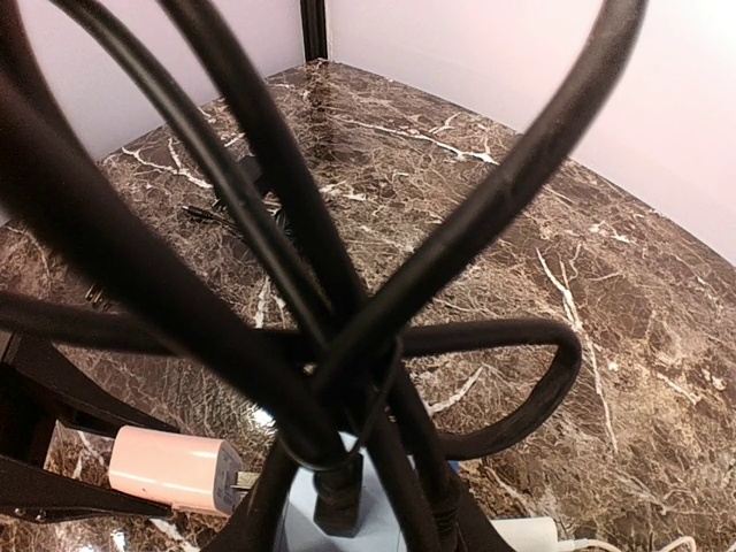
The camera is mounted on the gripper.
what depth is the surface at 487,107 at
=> Approx. 46.5 cm.
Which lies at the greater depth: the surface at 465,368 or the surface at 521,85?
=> The surface at 521,85.
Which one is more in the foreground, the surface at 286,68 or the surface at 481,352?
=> The surface at 481,352.
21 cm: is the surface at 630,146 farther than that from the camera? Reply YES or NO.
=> YES.
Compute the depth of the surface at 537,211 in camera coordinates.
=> Approx. 32.9 cm.
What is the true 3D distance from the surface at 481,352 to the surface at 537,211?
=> Approx. 16.2 cm.
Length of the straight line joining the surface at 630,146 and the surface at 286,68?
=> Approx. 54.3 cm.
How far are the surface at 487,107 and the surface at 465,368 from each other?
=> Approx. 37.6 cm.
